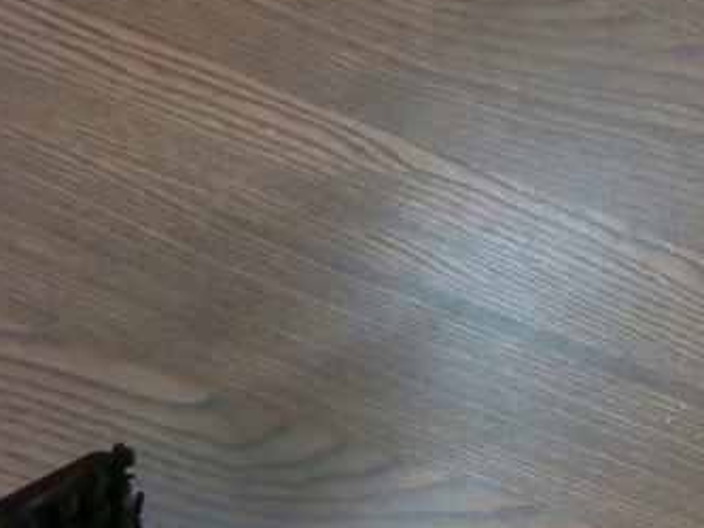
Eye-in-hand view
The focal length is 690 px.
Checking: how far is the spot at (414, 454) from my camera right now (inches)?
Somewhere near 14.5 inches.
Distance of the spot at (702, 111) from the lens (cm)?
I'd say 37.2 centimetres.
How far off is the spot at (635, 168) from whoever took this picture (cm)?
I'd say 37.1 centimetres.
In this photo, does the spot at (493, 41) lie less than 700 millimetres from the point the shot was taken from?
yes
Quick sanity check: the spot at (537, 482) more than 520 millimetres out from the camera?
no
